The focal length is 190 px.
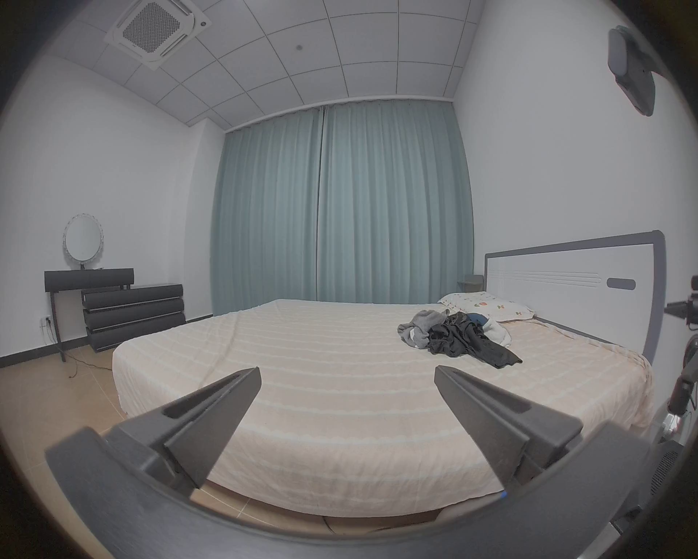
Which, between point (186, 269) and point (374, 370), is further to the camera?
point (186, 269)

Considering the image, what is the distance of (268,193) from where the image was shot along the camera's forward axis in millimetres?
2094

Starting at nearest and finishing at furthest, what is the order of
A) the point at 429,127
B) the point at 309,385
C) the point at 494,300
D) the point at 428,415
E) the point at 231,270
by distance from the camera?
the point at 428,415, the point at 309,385, the point at 494,300, the point at 429,127, the point at 231,270

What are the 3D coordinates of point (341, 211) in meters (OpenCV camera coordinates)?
(-0.075, -0.732, 1.955)

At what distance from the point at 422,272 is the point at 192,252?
279.7 centimetres

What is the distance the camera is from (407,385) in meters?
0.441

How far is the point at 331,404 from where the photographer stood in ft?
1.238

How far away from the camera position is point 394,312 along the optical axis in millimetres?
1324

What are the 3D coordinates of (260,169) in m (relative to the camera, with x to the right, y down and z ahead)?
(-1.152, -1.433, 2.110)

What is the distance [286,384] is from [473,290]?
73.17 inches

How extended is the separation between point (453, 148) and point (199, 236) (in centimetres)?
336.0

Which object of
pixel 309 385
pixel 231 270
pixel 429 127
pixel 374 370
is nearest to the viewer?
pixel 309 385

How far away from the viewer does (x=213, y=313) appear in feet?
7.668

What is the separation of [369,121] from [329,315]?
227.9 cm

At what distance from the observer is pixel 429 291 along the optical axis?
1883mm

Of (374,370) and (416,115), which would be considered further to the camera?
(416,115)

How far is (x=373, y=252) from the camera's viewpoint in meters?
1.924

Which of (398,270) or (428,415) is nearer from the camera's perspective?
(428,415)

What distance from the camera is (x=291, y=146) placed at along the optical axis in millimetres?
2026

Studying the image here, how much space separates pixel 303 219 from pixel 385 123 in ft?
5.056

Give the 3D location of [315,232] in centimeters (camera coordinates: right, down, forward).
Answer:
(-36.3, -51.0, 200.9)

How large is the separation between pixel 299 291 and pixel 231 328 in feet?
4.094

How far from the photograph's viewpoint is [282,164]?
80.78 inches
